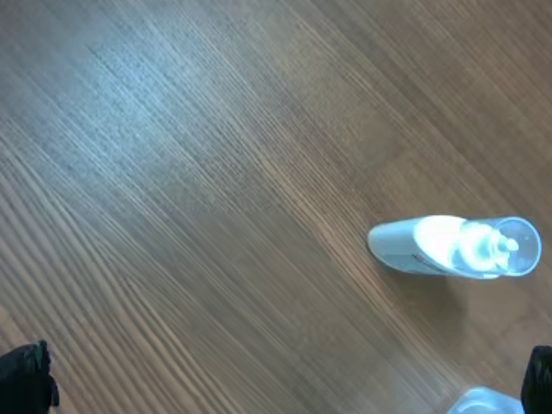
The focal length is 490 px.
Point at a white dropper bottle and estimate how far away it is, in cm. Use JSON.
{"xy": [439, 243], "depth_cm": 28.2}
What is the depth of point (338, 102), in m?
0.38
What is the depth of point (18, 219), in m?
0.33
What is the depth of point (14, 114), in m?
0.34
